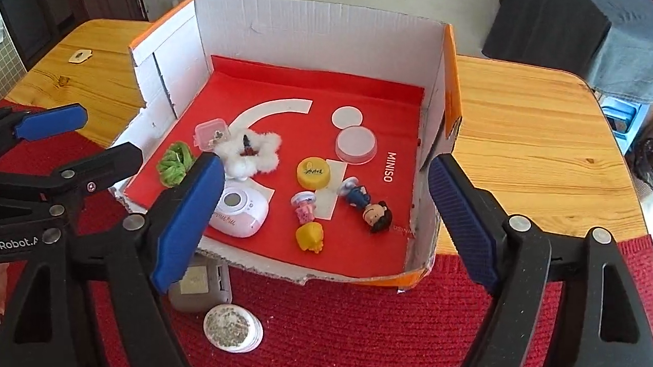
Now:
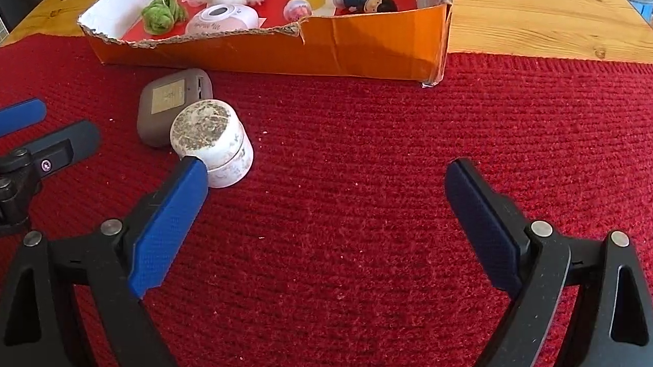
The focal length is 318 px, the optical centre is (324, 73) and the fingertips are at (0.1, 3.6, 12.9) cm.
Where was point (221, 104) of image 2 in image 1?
[241, 313]
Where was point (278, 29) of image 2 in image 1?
[290, 281]
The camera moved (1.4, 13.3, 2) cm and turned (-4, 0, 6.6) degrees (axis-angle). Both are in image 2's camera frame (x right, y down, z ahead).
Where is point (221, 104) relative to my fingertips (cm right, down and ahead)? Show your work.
Same point in image 1: (241, 313)
Lens distortion: too large to triangulate
Estimated depth ≈ 14.5 cm
Right of the camera ≈ -4.9 cm
Down from the camera ≈ 1.5 cm
From the fingertips = (right, down, depth) - fingertips = (-4.9, 1.5, 14.5) - (0.1, 3.6, 12.9) = (-5.0, -2.1, 1.6) cm
Would closing now pinch that exact spot? no
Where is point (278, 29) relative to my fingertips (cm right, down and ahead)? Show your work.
Same point in image 1: (290, 281)
Lens distortion: too large to triangulate
Estimated depth ≈ 14.7 cm
Right of the camera = (x - centre x) · depth / focal length = (278 - 324) · 14.7 / 318 = -2.1 cm
Down from the camera = (y - centre y) · depth / focal length = (29 - 73) · 14.7 / 318 = -2.0 cm
From the fingertips = (right, down, depth) - fingertips = (-2.1, -2.0, 14.7) - (0.1, 3.6, 12.9) = (-2.2, -5.6, 1.8) cm
Would closing now pinch that exact spot? no
